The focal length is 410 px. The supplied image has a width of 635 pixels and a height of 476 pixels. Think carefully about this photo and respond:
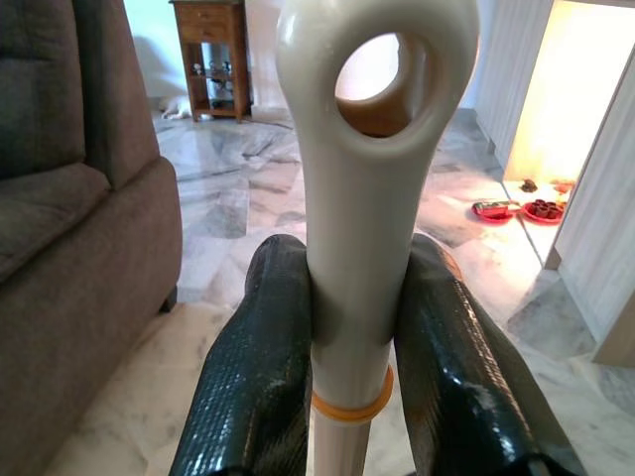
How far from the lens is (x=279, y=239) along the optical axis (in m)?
0.10

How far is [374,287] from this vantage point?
78mm

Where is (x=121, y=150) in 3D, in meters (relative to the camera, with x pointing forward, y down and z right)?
(0.833, -0.176, -0.410)

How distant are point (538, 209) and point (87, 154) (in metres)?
1.44

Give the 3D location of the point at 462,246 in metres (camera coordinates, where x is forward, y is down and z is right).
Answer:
(1.384, 0.036, 0.487)

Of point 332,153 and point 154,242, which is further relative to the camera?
point 154,242

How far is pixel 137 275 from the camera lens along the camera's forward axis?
87.6 centimetres

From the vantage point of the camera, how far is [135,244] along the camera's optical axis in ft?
2.80

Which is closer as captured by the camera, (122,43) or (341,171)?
(341,171)

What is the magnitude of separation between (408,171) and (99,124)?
89.5 cm

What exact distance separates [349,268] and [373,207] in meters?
0.01

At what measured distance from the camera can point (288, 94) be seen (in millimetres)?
62

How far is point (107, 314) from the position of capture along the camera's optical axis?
0.80 metres

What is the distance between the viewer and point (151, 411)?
893 mm

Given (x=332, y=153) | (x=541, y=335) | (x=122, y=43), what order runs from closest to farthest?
1. (x=332, y=153)
2. (x=122, y=43)
3. (x=541, y=335)

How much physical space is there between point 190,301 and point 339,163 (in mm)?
1198

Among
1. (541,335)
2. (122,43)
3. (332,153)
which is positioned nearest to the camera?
(332,153)

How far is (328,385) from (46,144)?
2.888 ft

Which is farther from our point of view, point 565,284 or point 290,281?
point 565,284

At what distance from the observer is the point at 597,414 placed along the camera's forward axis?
2.870 ft

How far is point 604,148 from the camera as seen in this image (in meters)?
1.03

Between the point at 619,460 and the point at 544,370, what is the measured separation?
0.21 m

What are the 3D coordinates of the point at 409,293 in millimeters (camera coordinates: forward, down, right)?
(80, 11, 17)
